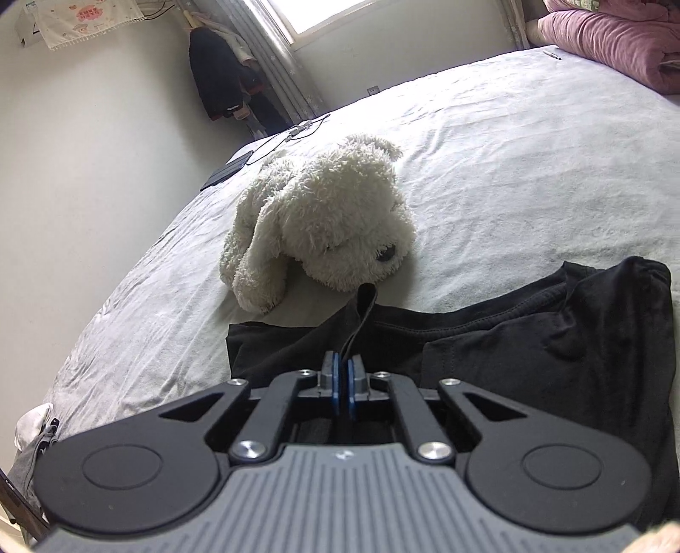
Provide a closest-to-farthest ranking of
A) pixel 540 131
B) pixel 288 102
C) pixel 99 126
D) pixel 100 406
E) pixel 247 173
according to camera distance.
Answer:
pixel 540 131 < pixel 100 406 < pixel 247 173 < pixel 99 126 < pixel 288 102

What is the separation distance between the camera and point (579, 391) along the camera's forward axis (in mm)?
126

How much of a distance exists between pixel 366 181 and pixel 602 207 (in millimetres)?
215

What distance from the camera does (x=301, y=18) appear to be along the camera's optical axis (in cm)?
173.3

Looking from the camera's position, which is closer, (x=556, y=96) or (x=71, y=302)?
(x=556, y=96)

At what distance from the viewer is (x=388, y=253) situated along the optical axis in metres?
0.276

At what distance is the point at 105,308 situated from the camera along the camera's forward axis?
30.78 inches

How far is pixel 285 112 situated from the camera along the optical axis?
6.939 ft

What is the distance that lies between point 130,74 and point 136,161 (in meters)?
0.656

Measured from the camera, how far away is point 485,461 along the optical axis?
1.93 inches

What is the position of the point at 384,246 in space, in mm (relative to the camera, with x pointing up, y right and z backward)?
(31, 37, -272)

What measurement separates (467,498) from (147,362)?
47.7cm

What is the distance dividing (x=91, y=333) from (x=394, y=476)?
3.229ft

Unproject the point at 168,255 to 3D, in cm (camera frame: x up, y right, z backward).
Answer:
(7.2, -48.3, -78.0)

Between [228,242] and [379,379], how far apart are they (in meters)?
0.363

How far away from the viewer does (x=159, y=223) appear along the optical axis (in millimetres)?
1609

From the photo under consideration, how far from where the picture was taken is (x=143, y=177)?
1.512 metres

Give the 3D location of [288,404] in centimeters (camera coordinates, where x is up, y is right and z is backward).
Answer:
(-3.1, -1.4, -7.6)

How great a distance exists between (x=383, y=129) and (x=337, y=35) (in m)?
1.729

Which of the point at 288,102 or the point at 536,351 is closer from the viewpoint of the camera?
the point at 536,351

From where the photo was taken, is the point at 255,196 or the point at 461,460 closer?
the point at 461,460

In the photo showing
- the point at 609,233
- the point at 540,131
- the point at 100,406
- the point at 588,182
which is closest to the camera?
the point at 609,233

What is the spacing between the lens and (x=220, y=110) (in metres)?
1.893
